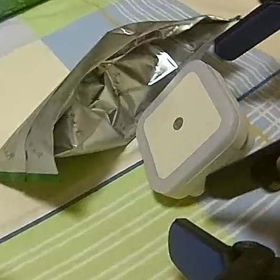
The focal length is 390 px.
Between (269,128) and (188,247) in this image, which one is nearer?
(188,247)

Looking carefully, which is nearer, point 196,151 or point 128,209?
point 196,151

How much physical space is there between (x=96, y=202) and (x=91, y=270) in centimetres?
4.4

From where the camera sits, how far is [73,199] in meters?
0.230

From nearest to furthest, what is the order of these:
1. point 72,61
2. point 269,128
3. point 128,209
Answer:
1. point 128,209
2. point 269,128
3. point 72,61

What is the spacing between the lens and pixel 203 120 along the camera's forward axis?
0.202 meters

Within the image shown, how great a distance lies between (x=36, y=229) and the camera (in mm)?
215

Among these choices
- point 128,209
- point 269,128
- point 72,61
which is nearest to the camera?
point 128,209

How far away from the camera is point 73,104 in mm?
209

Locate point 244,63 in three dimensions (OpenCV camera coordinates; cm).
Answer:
(8.8, -6.2, 31.1)

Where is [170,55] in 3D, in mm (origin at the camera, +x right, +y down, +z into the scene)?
(21, -54, 250)

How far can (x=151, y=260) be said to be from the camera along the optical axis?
0.663 ft

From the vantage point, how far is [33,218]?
0.221m

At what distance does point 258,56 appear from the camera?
0.317m

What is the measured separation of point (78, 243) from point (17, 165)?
0.057m

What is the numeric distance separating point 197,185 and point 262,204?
0.046 metres

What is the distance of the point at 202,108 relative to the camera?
8.08 inches

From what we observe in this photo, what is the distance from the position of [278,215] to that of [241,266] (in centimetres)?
14.0

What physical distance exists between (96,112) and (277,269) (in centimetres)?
14.9

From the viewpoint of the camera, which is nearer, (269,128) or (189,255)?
(189,255)

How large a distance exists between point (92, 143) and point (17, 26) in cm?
21.5

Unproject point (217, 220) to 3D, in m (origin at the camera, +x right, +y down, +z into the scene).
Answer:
(0.045, 0.045, 0.216)

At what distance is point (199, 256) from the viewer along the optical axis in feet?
0.382
